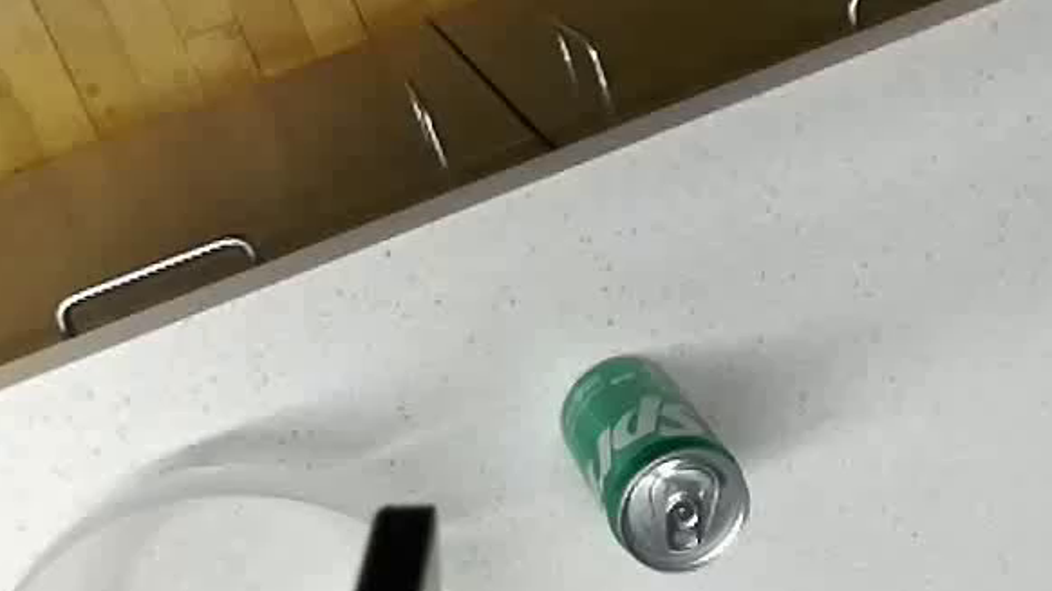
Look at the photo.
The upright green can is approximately 56 millimeters in width.
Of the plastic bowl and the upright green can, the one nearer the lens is the upright green can.
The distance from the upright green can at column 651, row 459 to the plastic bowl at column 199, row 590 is 226 millimeters.
